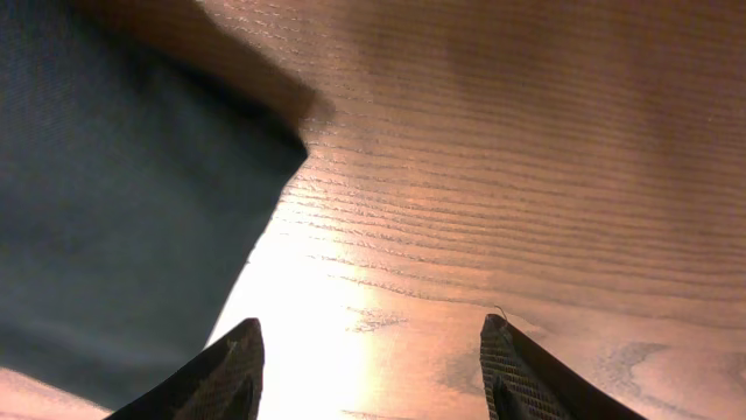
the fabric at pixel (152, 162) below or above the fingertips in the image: Above
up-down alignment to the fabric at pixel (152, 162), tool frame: Up 1 inch
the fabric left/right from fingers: Left 4 inches
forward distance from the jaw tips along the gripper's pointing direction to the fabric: 3 inches
